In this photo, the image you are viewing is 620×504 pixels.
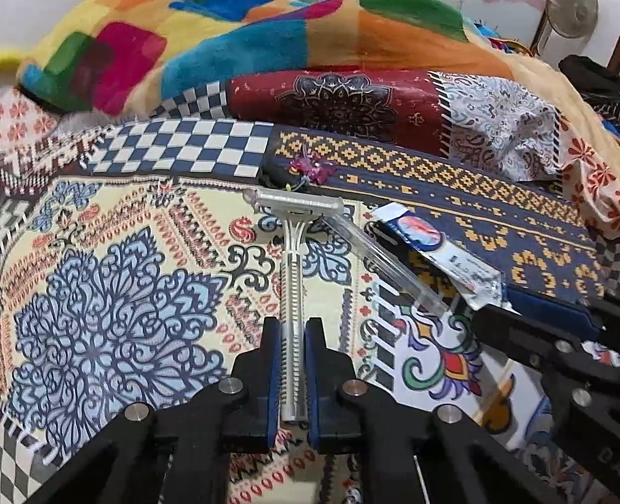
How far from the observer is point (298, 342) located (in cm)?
11.8

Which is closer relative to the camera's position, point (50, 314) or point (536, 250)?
point (50, 314)

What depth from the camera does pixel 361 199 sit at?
171 millimetres

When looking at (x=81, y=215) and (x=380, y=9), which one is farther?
(x=380, y=9)

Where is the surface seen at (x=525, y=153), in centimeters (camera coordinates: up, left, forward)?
(10.4, -23.3, 25.6)

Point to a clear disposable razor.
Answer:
(295,254)

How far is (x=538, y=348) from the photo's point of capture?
0.283 feet

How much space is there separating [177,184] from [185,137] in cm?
4.9

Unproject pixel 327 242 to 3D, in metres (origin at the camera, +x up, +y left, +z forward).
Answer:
(0.005, -0.009, 0.152)

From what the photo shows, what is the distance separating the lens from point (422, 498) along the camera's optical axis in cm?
4.2

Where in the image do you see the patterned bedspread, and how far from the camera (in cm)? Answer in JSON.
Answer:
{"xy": [105, 319], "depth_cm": 11.7}

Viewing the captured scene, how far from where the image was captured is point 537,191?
0.210 m

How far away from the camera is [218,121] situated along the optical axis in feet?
0.668

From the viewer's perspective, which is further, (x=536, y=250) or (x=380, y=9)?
(x=380, y=9)

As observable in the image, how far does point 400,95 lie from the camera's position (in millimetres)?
244

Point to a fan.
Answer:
[573,5]

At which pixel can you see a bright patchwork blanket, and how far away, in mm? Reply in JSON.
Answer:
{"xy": [244, 30], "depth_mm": 253}

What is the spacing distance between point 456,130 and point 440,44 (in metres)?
0.113

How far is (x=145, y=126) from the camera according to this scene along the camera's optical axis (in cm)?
20.0

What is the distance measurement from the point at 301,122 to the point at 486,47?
273mm

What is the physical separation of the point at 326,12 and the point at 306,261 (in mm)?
264

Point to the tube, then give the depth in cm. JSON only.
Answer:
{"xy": [444, 254], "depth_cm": 14.0}

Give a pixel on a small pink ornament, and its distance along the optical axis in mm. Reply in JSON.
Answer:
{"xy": [312, 169], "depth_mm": 181}
